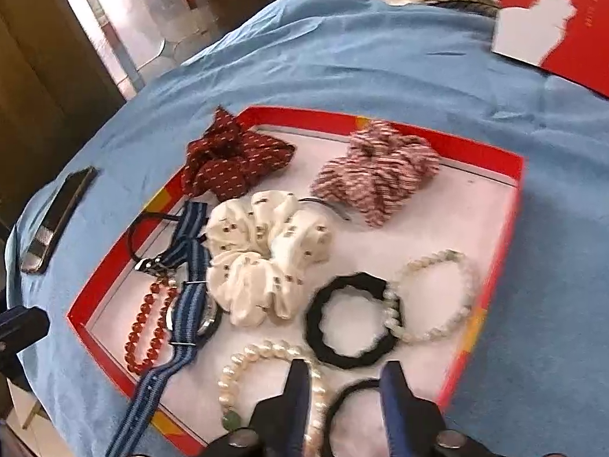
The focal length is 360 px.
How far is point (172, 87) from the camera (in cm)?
46.5
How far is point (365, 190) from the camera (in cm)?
21.6
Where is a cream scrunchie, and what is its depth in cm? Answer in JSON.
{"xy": [289, 242], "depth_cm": 19.2}
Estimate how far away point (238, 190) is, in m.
0.275
